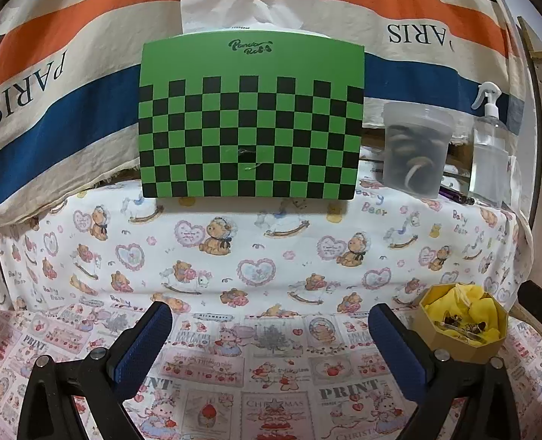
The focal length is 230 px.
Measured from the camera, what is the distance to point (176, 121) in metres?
0.152

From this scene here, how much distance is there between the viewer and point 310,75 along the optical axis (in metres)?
0.145

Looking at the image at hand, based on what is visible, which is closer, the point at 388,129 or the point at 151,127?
the point at 151,127

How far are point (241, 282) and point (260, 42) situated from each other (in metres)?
0.212

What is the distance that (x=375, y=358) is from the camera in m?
0.181

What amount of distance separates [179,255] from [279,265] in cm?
9.7

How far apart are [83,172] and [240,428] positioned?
0.926 ft

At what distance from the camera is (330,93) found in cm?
15.1

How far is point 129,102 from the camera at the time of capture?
18.9 cm

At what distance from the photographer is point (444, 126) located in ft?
0.632

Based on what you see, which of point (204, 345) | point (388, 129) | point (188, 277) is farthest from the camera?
point (388, 129)

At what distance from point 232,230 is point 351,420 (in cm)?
19.3

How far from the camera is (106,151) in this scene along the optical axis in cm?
19.7

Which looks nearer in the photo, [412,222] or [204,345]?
[204,345]

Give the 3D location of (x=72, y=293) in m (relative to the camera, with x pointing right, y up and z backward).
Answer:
(-0.274, -0.095, -0.223)

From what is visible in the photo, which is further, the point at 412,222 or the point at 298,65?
the point at 412,222

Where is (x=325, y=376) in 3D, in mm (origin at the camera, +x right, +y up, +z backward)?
(49, -136, -167)

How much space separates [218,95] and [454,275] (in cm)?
35.2

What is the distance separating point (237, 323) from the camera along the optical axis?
0.228 metres

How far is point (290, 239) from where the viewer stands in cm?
21.2

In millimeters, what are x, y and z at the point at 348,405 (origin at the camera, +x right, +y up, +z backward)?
(63, -146, -135)

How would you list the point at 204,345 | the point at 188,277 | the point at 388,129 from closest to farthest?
the point at 204,345, the point at 188,277, the point at 388,129

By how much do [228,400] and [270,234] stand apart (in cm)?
14.8
